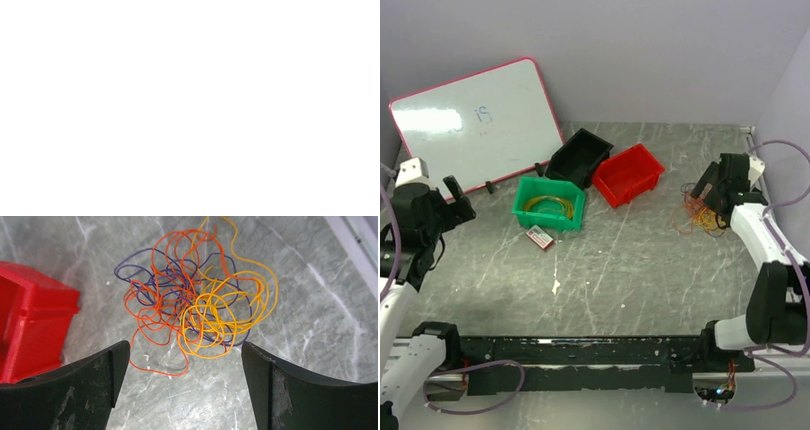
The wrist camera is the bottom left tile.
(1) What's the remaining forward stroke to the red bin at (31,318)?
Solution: 5.4 cm
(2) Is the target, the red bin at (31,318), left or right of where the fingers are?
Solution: left
